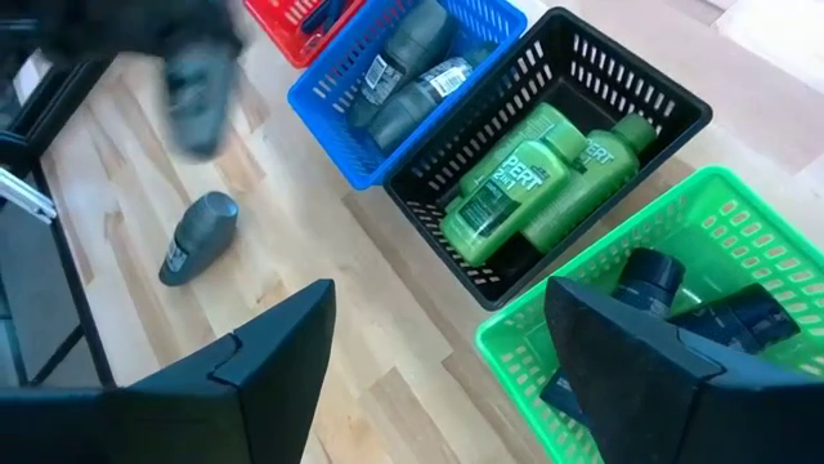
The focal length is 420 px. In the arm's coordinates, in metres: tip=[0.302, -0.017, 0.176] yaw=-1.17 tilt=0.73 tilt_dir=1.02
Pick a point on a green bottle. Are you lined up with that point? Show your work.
Green bottle: at (605, 166)
Going straight down, the gripper lands at: (558, 314)
Gap right in the picture ≈ 0.037 m
Gap up in the picture ≈ 0.084 m
Picture right, in the arm's axes = (cos(yaw), sin(yaw)) = (cos(-1.17), sin(-1.17)) = (0.390, -0.921)
Picture up, in the arm's axes = (-sin(yaw), cos(yaw)) = (0.921, 0.390)
Move = gap right × picture right + gap up × picture up = 0.037 × (0.390, -0.921) + 0.084 × (0.921, 0.390) = (0.092, -0.001) m
New position = tip + move = (0.302, -0.017) + (0.092, -0.001) = (0.394, -0.018) m
Length of the move = √(0.092² + (-0.001)²) = 0.092 m
Lined up (within 0.02 m)? 0.092 ≥ 0.02, so no
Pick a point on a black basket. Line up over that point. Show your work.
Black basket: at (568, 68)
Going straight down, the gripper lands at: (558, 314)
Gap right in the picture ≈ 0.020 m
Gap up in the picture ≈ 0.161 m
Picture right, in the arm's axes = (cos(yaw), sin(yaw)) = (cos(-1.17), sin(-1.17)) = (0.390, -0.921)
Picture up, in the arm's axes = (-sin(yaw), cos(yaw)) = (0.921, 0.390)
Move = gap right × picture right + gap up × picture up = 0.020 × (0.390, -0.921) + 0.161 × (0.921, 0.390) = (0.156, 0.044) m
New position = tip + move = (0.302, -0.017) + (0.156, 0.044) = (0.458, 0.027) m
Length of the move = √(0.156² + 0.044²) = 0.162 m
Lined up before the move (within 0.02 m)? 0.162 ≥ 0.02, so no
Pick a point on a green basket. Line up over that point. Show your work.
Green basket: at (708, 223)
Going straight down, the gripper lands at: (558, 314)
Gap right in the picture ≈ 0.086 m
Gap up in the picture ≈ 0.048 m
Picture right, in the arm's axes = (cos(yaw), sin(yaw)) = (cos(-1.17), sin(-1.17)) = (0.390, -0.921)
Picture up, in the arm's axes = (-sin(yaw), cos(yaw)) = (0.921, 0.390)
Move = gap right × picture right + gap up × picture up = 0.086 × (0.390, -0.921) + 0.048 × (0.921, 0.390) = (0.078, -0.060) m
New position = tip + move = (0.302, -0.017) + (0.078, -0.060) = (0.380, -0.077) m
Length of the move = √(0.078² + (-0.060)²) = 0.098 m
Lined up before the move (within 0.02 m)? 0.098 ≥ 0.02, so no
